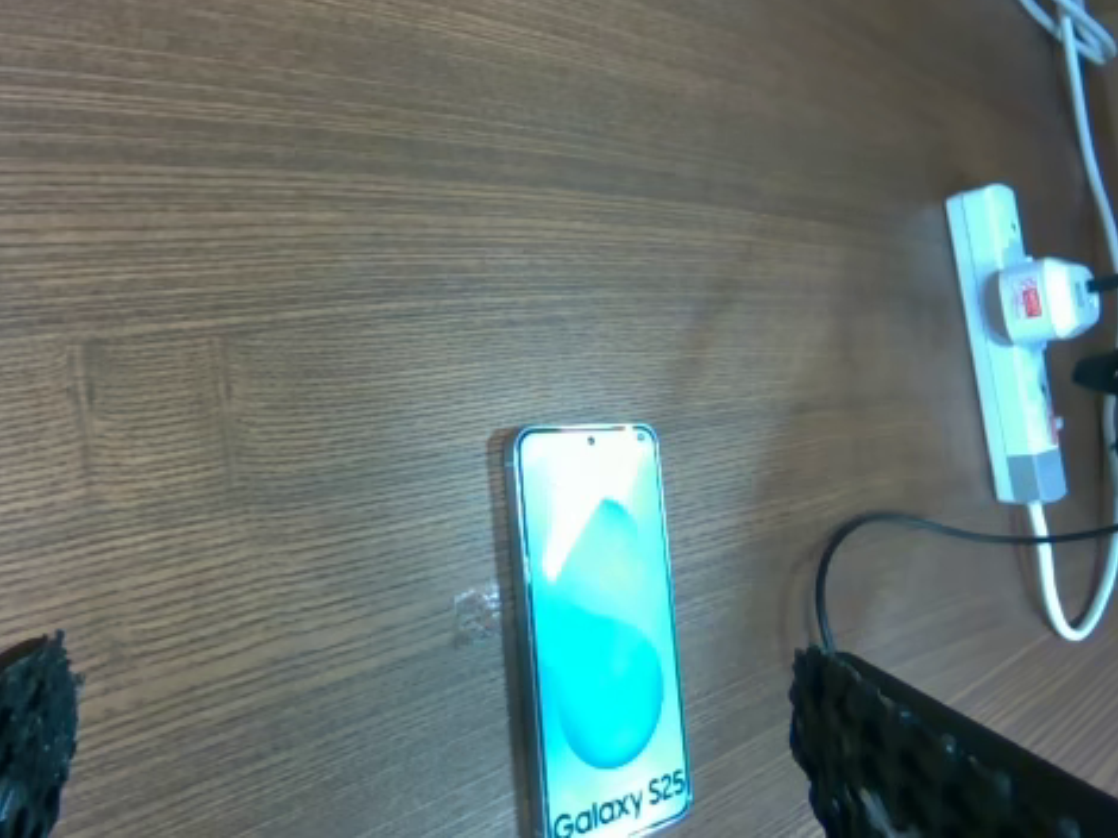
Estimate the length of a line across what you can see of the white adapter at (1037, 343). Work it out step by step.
Physical size ≈ 19.6 cm
Endpoints: (1010, 188), (1063, 493)
Size in pixels = √((1063 - 1010)² + (493 - 188)²) = 310 px
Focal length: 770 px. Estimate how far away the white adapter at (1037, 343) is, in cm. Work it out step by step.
Distance from the camera = focal length · physical size / size in pixels = 770 · 19.6 / 310 = 48.7 cm
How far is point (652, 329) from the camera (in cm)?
32.1
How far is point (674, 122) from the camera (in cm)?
34.8
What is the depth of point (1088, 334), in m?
0.61
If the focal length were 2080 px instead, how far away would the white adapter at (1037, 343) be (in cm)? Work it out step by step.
Distance from the camera = focal length · physical size / size in pixels = 2080 · 19.6 / 310 = 131.5 cm
